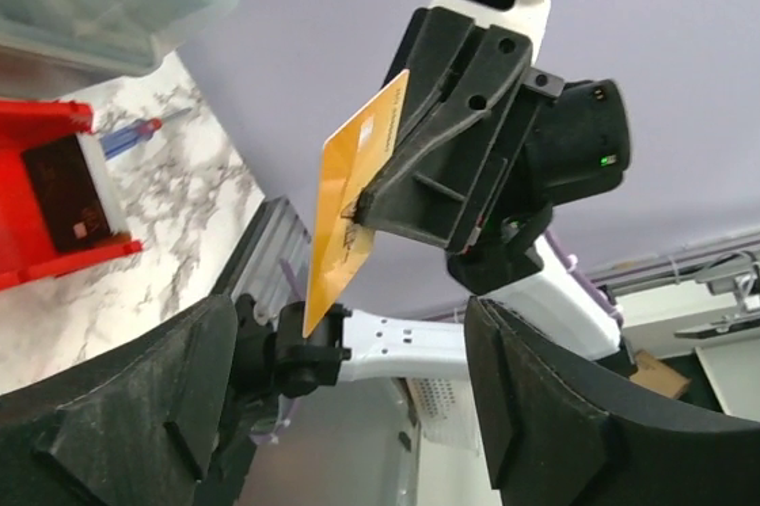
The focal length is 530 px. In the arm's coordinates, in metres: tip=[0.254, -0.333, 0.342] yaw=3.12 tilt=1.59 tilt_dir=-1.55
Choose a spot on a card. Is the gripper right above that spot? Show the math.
Card: at (335, 221)
Where the gripper would land: left of the picture
Offset right in the picture ≈ -0.008 m (measured parallel to the ground, though from here the point appears right of the landing spot)
Offset up in the picture ≈ 0.028 m
Picture right, in the arm's axes = (cos(yaw), sin(yaw)) = (cos(3.12), sin(3.12)) = (-1.000, 0.022)
Picture up, in the arm's axes = (-sin(yaw), cos(yaw)) = (-0.022, -1.000)
Move = offset right × picture right + offset up × picture up = -0.008 × (-1.000, 0.022) + 0.028 × (-0.022, -1.000) = (0.007, -0.028) m
New position = tip + move = (0.254, -0.333) + (0.007, -0.028) = (0.261, -0.361) m
Length of the move = √(0.007² + (-0.028)²) = 0.029 m
Lined up (within 0.02 m)? 0.029 ≥ 0.02, so no
